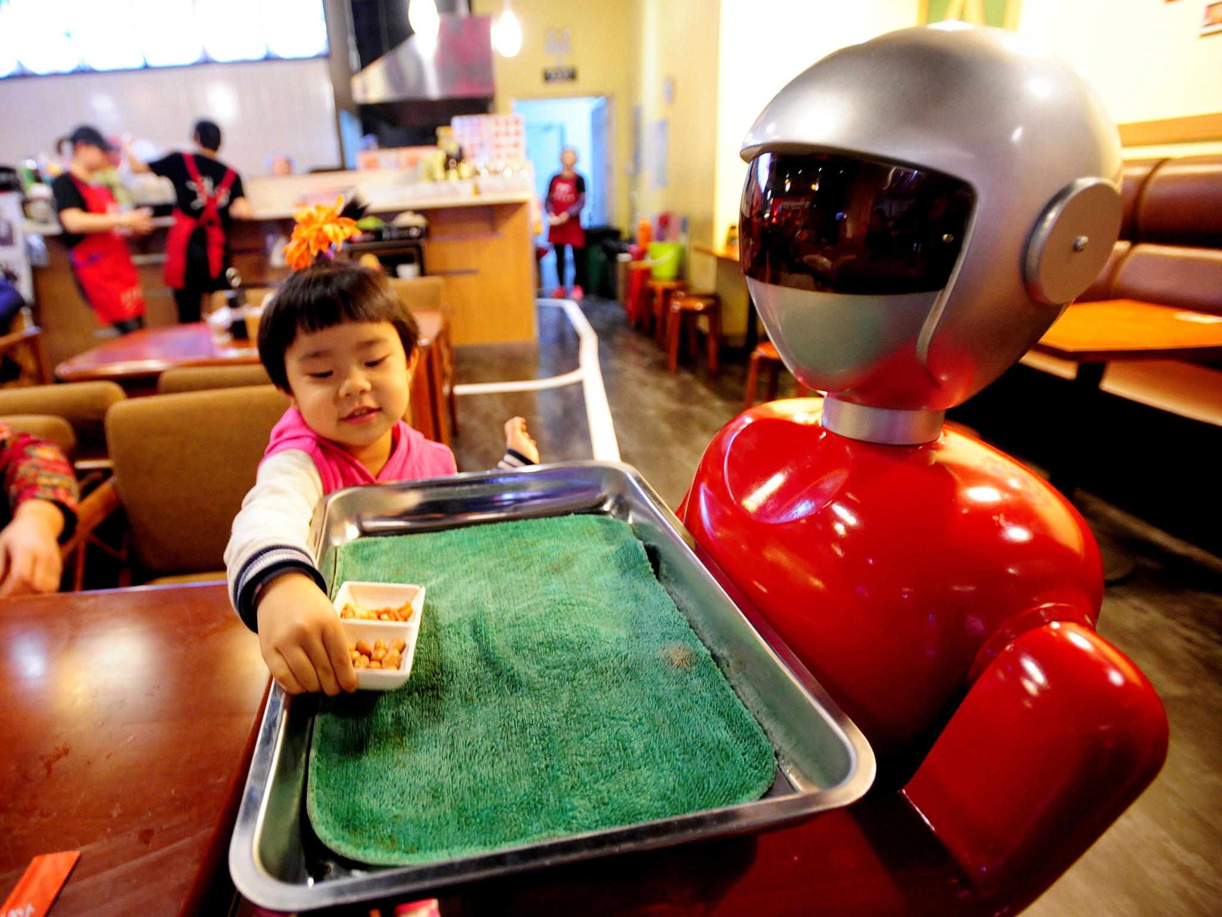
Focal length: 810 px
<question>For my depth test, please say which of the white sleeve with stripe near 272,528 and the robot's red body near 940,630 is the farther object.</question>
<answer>The white sleeve with stripe is farther.</answer>
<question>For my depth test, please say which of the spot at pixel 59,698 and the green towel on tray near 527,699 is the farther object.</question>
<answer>The spot at pixel 59,698 is farther.</answer>
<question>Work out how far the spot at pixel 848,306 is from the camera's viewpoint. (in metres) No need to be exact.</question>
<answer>The spot at pixel 848,306 sits about 0.61 metres away.</answer>
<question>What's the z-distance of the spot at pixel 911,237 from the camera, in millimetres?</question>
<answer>It's roughly 571 millimetres from the lens.</answer>
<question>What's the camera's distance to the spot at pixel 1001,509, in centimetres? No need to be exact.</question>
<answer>Roughly 62 centimetres from the viewpoint.</answer>
